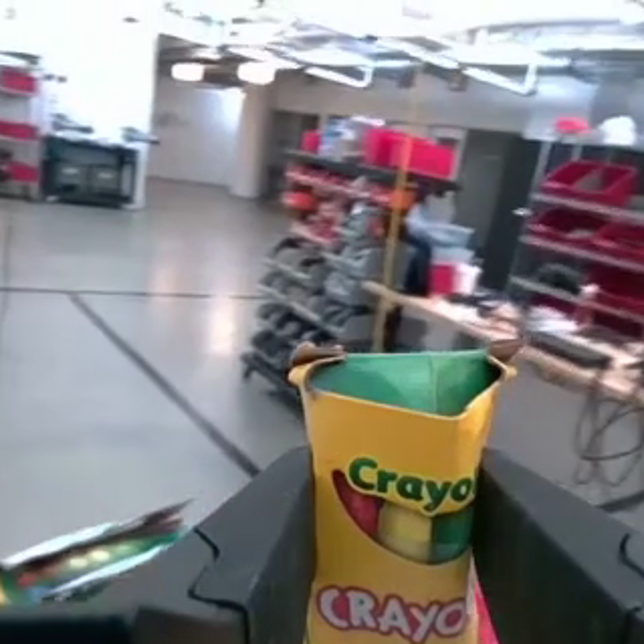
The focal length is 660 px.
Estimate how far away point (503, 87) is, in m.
5.013
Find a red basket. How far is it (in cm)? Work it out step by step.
Pixel: (600, 182)
Edge pixels: (552, 172), (635, 189)
Size in the image = √((635 − 552)² + (189 − 172)²) = 85 px
True size ≈ 61.5 cm
Distance from the camera = focal length × true size ÷ size in the image = 660 × 61.5 ÷ 85 = 477.5 cm
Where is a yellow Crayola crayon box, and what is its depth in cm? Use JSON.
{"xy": [398, 483], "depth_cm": 8.8}
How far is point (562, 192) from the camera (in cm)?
471.8
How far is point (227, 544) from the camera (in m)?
0.071
